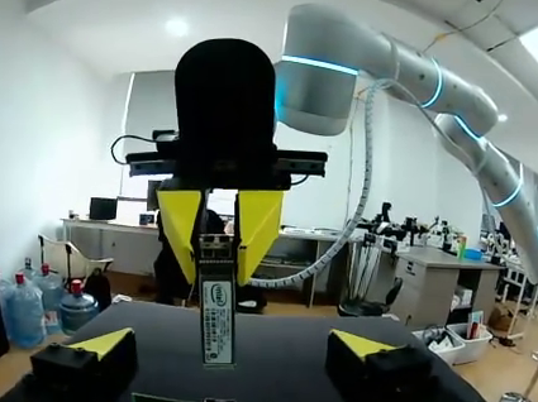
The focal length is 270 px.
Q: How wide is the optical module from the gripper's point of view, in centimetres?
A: 1.4
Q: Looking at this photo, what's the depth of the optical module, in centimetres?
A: 9.9
